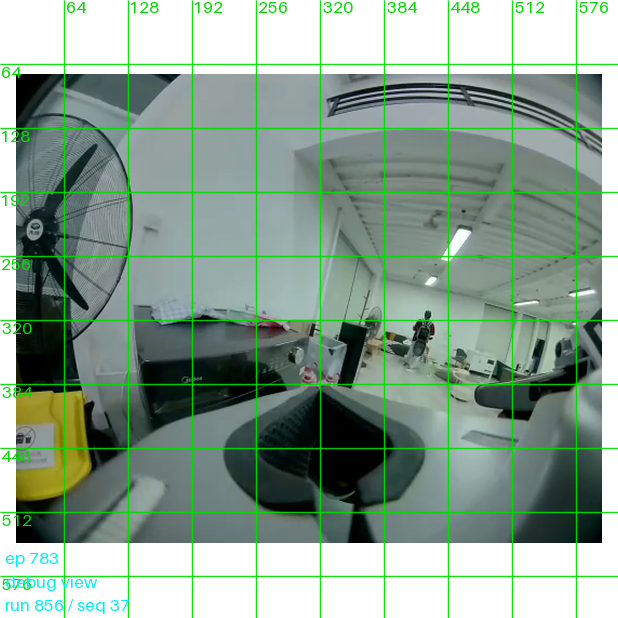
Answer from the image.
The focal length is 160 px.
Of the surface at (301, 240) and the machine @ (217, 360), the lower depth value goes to the machine @ (217, 360).
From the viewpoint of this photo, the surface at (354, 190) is 1.84 metres away.
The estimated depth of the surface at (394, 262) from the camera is 3.93 metres.
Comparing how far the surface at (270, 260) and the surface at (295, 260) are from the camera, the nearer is the surface at (270, 260).
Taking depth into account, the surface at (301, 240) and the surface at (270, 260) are 0.47 metres apart.
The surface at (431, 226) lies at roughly 1.50 metres from the camera.
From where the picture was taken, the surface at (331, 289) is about 2.66 metres away.
